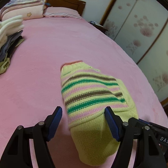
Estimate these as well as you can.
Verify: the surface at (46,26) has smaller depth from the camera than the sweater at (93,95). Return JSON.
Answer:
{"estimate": false}
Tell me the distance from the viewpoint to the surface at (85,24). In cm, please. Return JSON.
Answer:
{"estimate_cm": 78.5}
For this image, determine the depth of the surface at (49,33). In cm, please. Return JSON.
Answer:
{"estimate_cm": 35.8}
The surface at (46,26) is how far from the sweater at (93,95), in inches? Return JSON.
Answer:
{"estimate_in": 25.7}
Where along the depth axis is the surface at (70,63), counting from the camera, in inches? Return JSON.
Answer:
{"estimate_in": 7.4}
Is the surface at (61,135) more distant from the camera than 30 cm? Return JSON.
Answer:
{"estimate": false}
